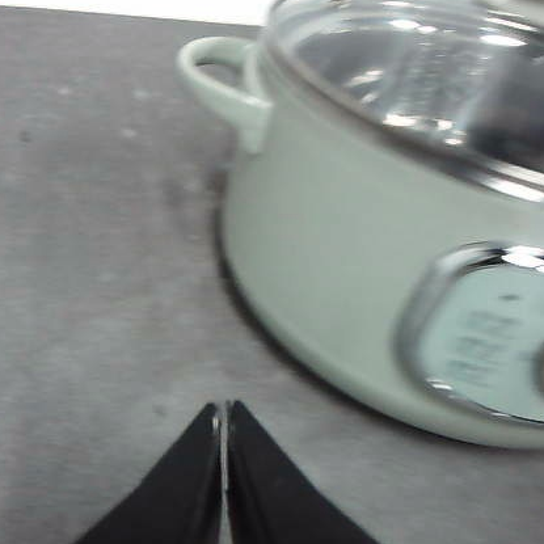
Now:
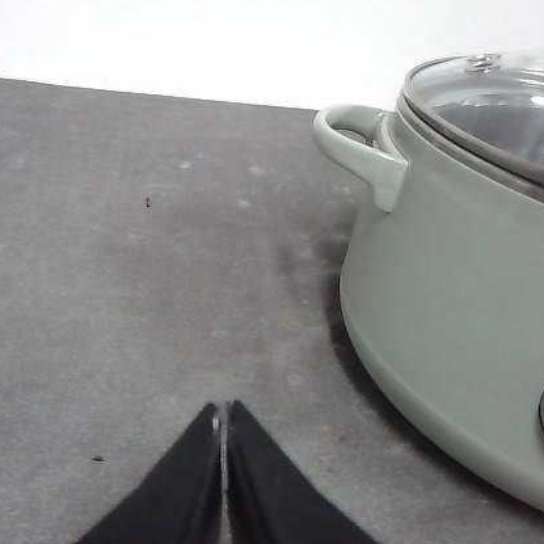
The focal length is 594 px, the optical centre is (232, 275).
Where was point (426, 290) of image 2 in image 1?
[294, 232]
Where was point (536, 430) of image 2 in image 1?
[390, 356]
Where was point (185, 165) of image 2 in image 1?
[64, 91]
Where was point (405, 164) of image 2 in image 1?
[269, 106]
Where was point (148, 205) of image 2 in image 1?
[26, 139]
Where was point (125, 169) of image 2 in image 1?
out of view
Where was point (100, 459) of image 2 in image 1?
out of view
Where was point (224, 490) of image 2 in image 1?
on the gripper
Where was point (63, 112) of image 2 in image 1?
out of view
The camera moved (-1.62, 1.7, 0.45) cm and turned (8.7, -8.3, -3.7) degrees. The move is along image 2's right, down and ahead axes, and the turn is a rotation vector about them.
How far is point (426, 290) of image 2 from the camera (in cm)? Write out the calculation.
Same point in image 1: (294, 232)
Lens distortion: small
Corrected for the turn = (294, 232) rotated by (-8.7, 8.3, 3.7) degrees = (383, 330)
Parallax in x = 383 - 426 = -43 px
Pixels from centre = 383 - 232 = 151 px
Depth = (focal length × move right - pixels from centre × move ahead) / parallax = (594 × (-1.62) - 151 × 0.45) / (-43) = (-962.28 - 67.95) / (-43) = -1030.23 / (-43) = 24.0 cm
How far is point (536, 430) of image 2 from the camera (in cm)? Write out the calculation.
Same point in image 1: (390, 356)
Lens distortion: small
Corrected for the turn = (390, 356) rotated by (-8.7, 8.3, 3.7) degrees = (485, 472)
Parallax in x = 485 - 536 = -51 px
Pixels from centre = 485 - 232 = 253 px
Depth = (focal length × move right - pixels from centre × move ahead) / parallax = (594 × (-1.62) - 253 × 0.45) / (-51) = (-962.28 - 113.85) / (-51) = -1076.13 / (-51) = 21.1 cm
